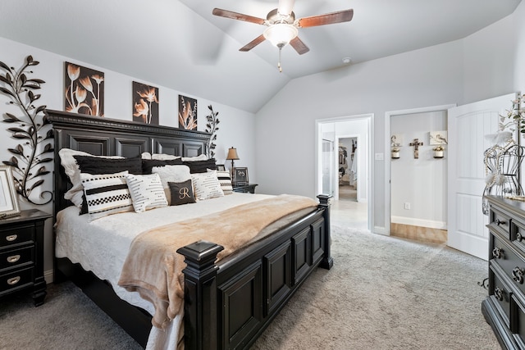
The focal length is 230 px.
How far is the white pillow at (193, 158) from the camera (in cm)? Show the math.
Edges: (181, 159), (208, 156)
Actual size ≈ 40.5 cm
Size in the image = √((208 - 181)² + (159 - 156)²) = 27 px
Distance from the camera = focal length · actual size / size in the image = 230 · 40.5 / 27 = 345.0 cm
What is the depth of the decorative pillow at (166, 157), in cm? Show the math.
Edges: (151, 157), (181, 157)
Actual size ≈ 38.9 cm
Size in the image = 181 - 151 = 30 px
Distance from the camera = focal length · actual size / size in the image = 230 · 38.9 / 30 = 298.2 cm
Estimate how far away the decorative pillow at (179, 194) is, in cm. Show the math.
Edges: (169, 194), (193, 190)
Actual size ≈ 24.9 cm
Size in the image = √((193 - 169)² + (194 - 190)²) = 24 px
Distance from the camera = focal length · actual size / size in the image = 230 · 24.9 / 24 = 238.6 cm
